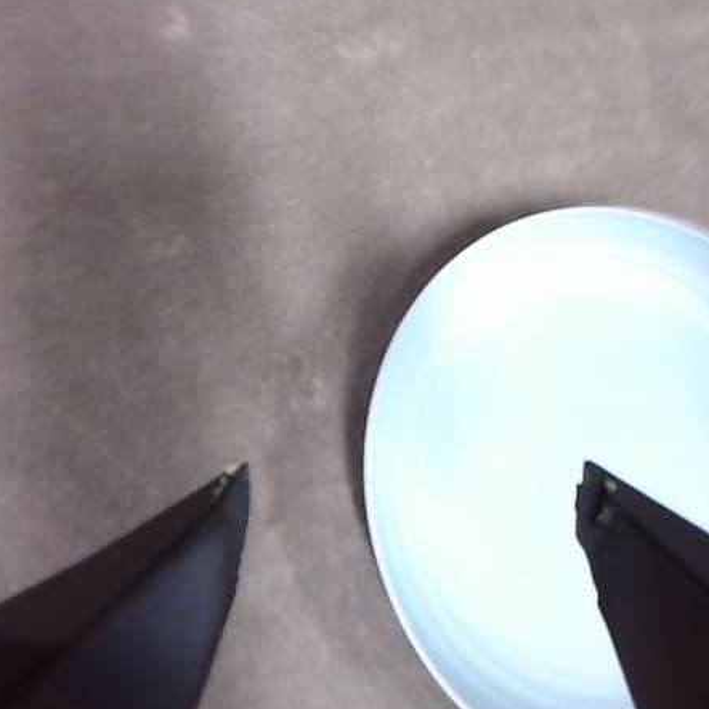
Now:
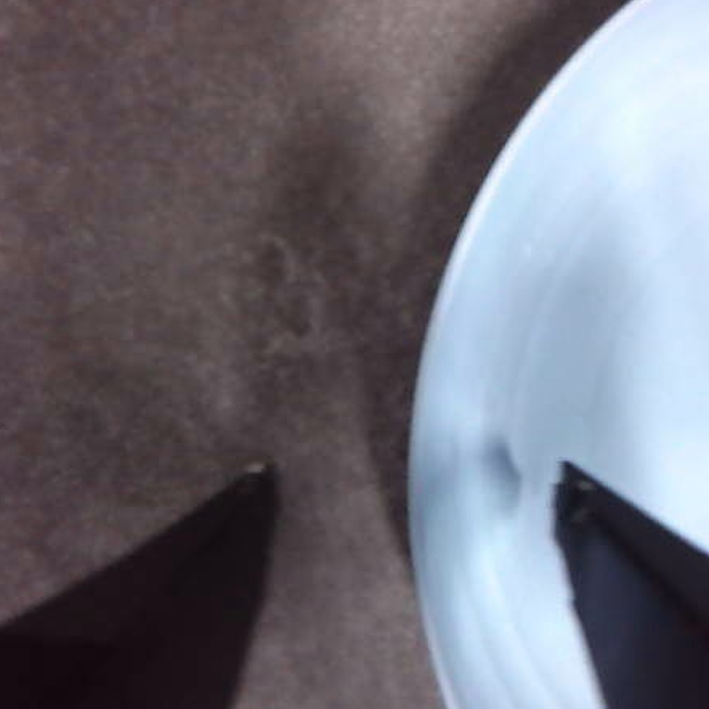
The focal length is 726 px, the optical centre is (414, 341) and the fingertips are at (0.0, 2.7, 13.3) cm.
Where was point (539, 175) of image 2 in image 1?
[428, 321]
